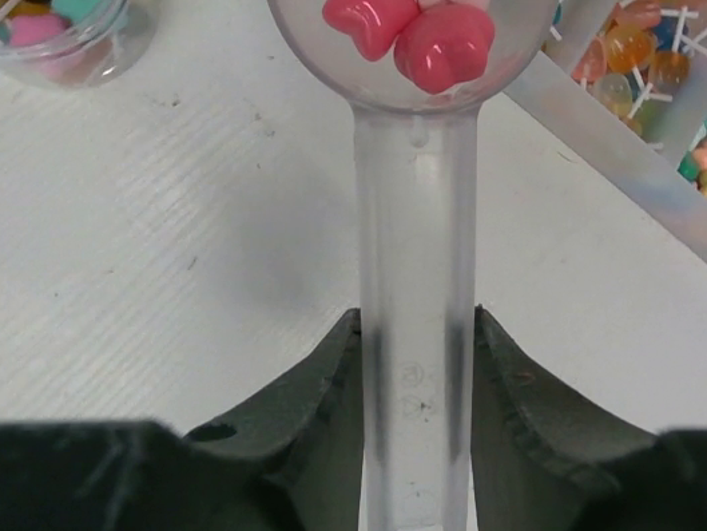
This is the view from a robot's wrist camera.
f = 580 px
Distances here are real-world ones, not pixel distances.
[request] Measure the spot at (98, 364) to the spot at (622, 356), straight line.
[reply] 10.9 inches.
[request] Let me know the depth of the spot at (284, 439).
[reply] 2.9 inches.
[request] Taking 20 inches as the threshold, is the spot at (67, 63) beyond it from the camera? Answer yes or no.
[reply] No.
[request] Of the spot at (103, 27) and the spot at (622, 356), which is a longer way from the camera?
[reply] The spot at (622, 356).
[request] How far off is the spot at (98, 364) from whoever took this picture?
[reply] 10.9 inches.
